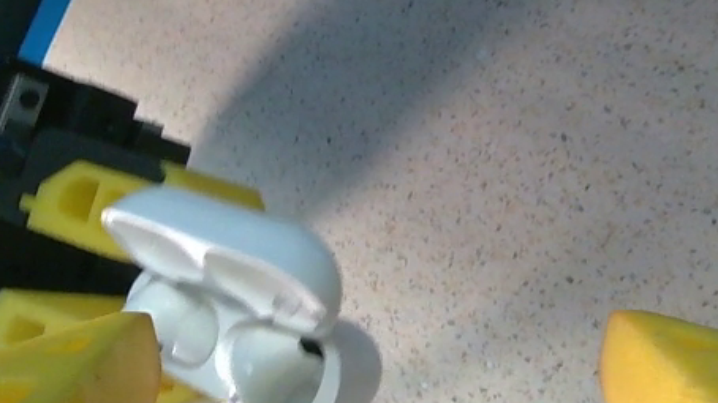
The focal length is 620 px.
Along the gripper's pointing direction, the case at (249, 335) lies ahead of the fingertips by 0.019m.
